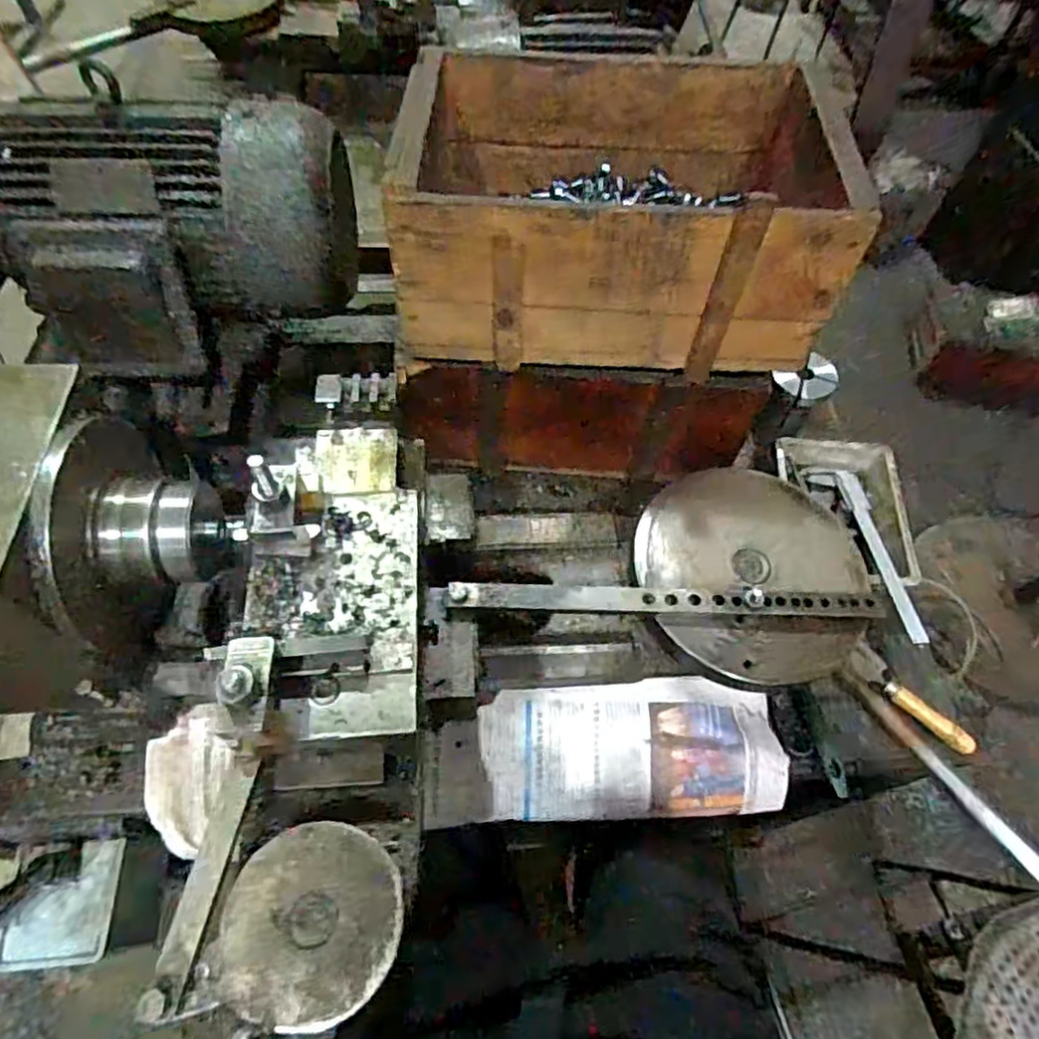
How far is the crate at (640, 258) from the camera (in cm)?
58.8
